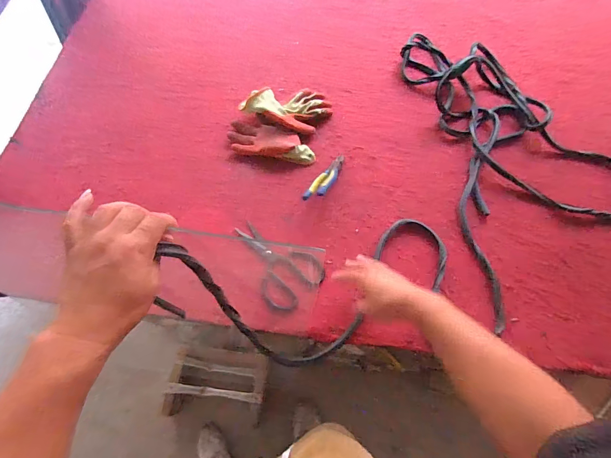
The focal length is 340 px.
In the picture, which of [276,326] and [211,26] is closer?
[276,326]

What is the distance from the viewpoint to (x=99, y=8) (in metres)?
1.06

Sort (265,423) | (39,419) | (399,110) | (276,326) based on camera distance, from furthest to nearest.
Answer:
(265,423)
(399,110)
(276,326)
(39,419)

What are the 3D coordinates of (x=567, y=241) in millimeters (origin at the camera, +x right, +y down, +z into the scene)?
(588, 27, 762)

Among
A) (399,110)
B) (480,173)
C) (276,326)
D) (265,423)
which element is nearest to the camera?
(276,326)

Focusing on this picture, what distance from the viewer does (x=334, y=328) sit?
703 mm

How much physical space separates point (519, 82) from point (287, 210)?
851mm

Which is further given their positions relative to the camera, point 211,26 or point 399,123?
point 211,26

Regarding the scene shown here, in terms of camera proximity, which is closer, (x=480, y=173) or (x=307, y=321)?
(x=307, y=321)

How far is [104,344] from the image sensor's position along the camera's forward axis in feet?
1.10

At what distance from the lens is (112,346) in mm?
343

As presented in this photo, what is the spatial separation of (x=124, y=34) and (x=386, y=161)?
0.85 meters

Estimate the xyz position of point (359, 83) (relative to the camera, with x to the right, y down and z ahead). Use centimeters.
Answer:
(15.5, -41.8, 97.2)

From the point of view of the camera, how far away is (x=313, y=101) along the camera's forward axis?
909mm

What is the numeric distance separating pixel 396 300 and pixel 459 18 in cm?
101.2

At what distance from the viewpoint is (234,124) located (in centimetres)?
91.1

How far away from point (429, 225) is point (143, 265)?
0.63 m

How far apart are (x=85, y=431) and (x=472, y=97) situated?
5.692 ft

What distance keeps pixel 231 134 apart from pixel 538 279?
79.4 cm

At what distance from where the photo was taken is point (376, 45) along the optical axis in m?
1.05

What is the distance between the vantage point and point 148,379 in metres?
1.40

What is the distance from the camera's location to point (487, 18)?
1.07 m

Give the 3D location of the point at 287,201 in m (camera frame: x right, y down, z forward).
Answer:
(-0.044, -0.065, 0.810)
